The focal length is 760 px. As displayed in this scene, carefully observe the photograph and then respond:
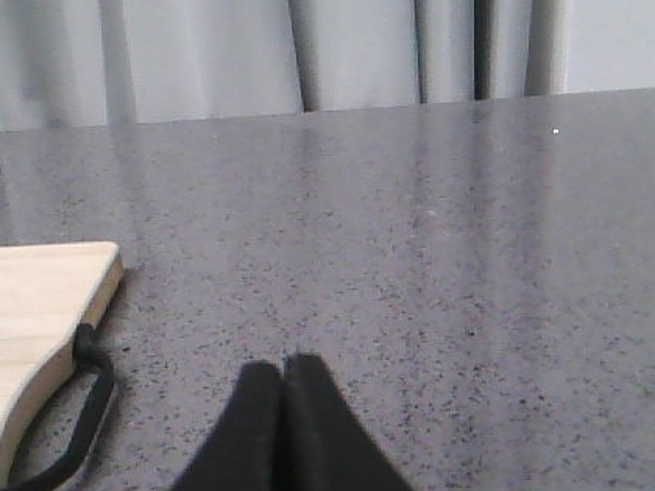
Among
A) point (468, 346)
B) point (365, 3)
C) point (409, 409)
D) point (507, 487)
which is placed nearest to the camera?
point (507, 487)

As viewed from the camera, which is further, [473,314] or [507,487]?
[473,314]

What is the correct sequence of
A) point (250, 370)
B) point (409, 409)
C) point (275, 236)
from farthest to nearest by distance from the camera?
point (275, 236) > point (409, 409) > point (250, 370)

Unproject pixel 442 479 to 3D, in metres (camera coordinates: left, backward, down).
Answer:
(-0.036, -0.250, 0.074)

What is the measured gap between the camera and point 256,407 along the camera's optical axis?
0.318 ft

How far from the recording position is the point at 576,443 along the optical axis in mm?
264

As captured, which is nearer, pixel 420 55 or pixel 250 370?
pixel 250 370

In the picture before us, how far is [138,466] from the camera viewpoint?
260 millimetres

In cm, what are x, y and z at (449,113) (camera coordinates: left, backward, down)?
(-10.9, -68.2, -11.8)

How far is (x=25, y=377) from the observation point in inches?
11.05

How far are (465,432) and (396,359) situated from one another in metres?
0.052

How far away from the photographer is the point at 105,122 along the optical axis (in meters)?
0.722

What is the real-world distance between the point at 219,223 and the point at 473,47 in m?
0.366

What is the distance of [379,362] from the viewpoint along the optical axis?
31.3cm

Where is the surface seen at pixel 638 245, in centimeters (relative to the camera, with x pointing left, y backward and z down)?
(-16.1, -40.7, 0.0)

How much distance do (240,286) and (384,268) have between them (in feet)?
0.242

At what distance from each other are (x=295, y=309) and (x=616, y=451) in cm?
15.1

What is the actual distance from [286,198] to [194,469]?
41.9 centimetres

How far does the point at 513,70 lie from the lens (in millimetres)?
720

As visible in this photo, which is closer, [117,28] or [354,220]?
[354,220]

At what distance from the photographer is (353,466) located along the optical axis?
84mm

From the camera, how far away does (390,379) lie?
11.90 inches

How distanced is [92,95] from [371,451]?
685mm
